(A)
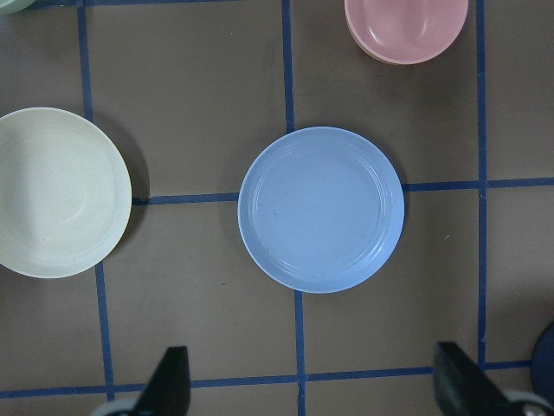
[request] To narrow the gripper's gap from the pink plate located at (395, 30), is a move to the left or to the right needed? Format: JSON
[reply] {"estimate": "right"}
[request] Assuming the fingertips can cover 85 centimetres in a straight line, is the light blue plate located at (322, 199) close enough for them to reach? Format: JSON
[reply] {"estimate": true}
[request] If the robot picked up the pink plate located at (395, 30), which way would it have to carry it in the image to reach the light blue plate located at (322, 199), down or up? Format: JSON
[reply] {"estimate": "down"}
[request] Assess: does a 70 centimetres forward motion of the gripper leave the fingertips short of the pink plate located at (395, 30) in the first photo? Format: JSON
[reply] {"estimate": false}
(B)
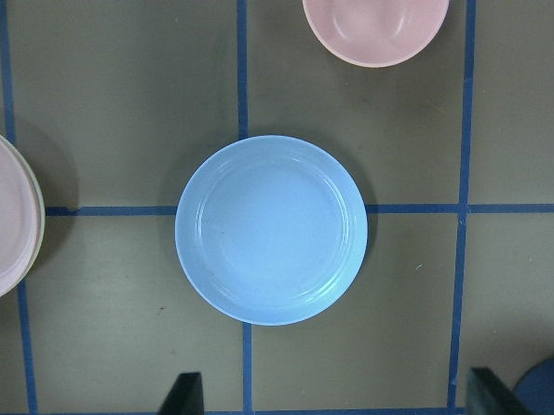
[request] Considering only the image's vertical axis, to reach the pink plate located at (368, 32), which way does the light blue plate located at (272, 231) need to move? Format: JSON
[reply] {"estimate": "up"}
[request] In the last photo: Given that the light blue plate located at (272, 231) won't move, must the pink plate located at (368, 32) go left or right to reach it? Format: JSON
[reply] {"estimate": "left"}
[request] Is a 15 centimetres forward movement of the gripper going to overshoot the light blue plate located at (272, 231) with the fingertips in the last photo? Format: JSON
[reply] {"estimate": false}
